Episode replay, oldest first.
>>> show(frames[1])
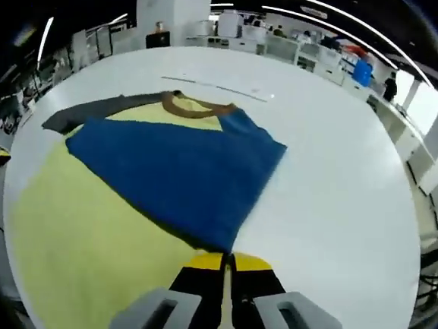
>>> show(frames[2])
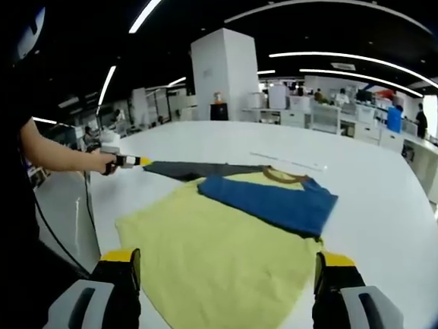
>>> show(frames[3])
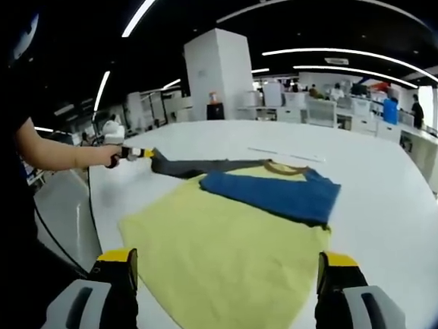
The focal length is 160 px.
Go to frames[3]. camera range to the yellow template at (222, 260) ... 19.5 cm
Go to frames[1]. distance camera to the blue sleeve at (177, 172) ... 15.8 cm
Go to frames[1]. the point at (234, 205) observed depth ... 13.7 cm
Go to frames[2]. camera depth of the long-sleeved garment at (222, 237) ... 24.9 cm
